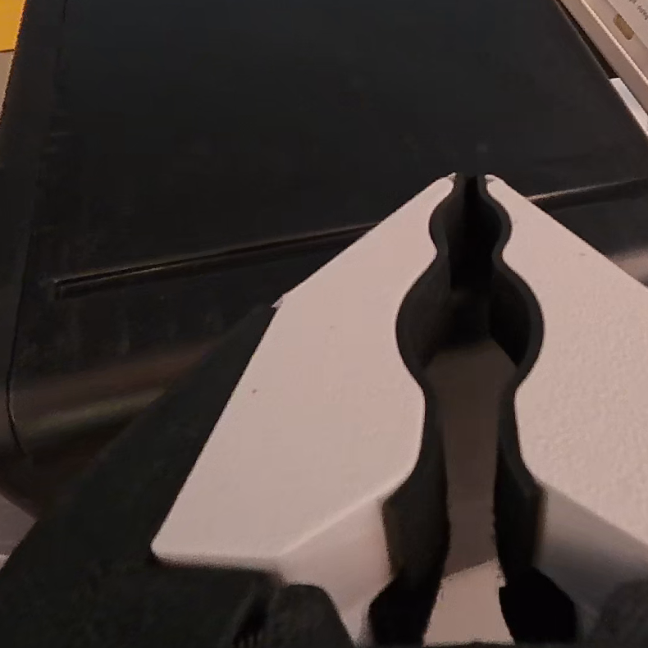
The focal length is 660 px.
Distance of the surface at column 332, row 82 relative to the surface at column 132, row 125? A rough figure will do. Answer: Estimated: 2 inches.
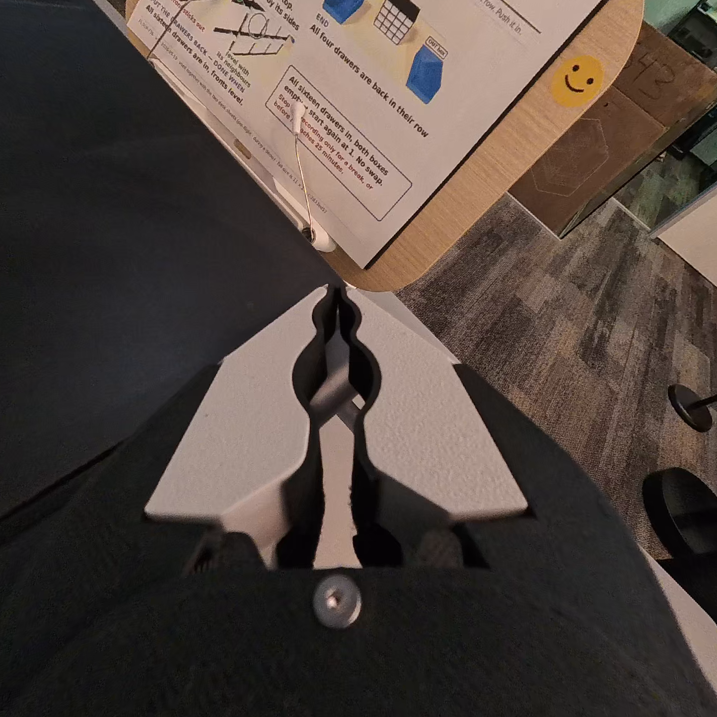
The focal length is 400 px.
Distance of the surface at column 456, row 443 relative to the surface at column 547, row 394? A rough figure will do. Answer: Estimated: 70 inches.
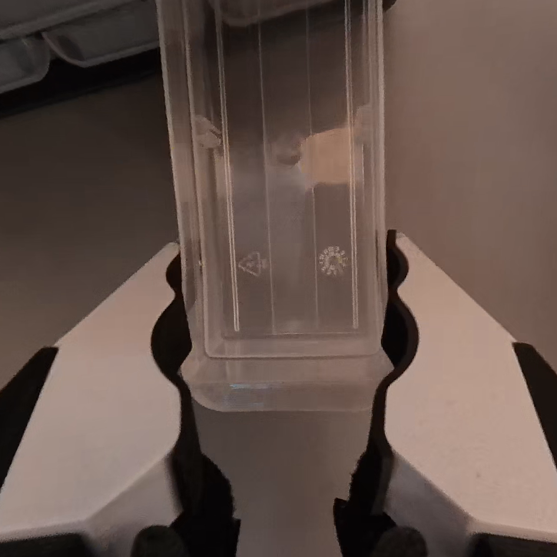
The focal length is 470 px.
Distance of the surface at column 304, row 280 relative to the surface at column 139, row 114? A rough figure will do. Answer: Estimated: 5 inches.
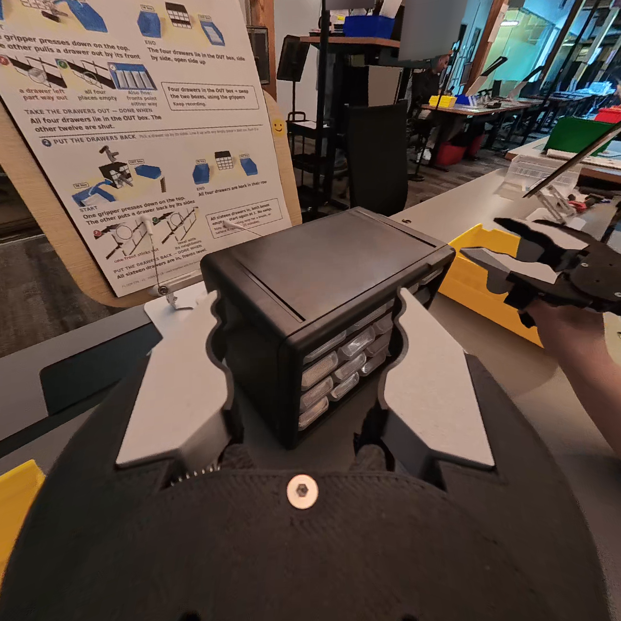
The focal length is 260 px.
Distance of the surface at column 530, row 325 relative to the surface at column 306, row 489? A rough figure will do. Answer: Estimated: 17 inches.
